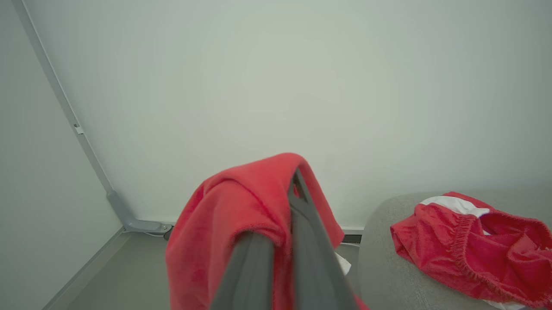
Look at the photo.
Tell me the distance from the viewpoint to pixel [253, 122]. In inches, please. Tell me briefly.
The camera sees pixel [253, 122] at a depth of 21.0 inches.
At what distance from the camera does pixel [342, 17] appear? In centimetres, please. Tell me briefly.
From where the picture was taken, pixel [342, 17] is about 39.2 centimetres away.
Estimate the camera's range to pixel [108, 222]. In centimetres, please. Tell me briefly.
From where the picture was taken, pixel [108, 222] is about 69.7 centimetres away.
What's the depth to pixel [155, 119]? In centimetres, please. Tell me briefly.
The camera sees pixel [155, 119] at a depth of 57.7 centimetres.
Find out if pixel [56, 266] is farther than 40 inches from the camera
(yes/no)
No.
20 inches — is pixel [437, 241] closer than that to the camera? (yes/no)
Yes.
